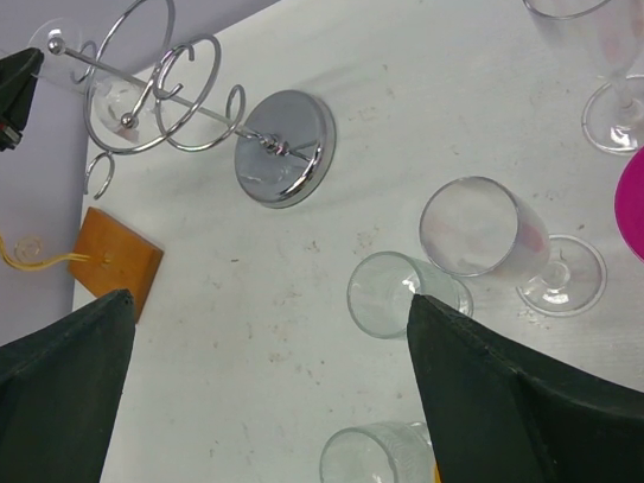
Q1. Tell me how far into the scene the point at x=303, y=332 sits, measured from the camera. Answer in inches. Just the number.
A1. 23

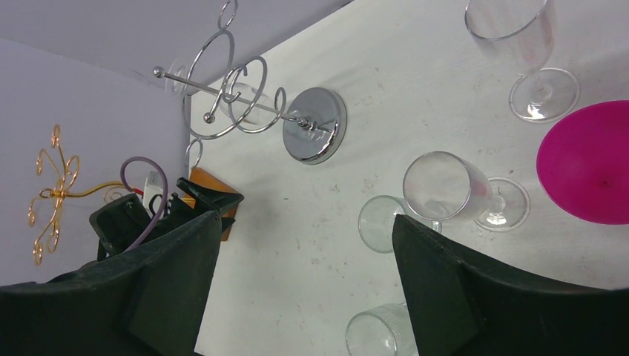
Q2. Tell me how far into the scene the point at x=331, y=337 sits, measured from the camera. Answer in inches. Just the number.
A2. 21

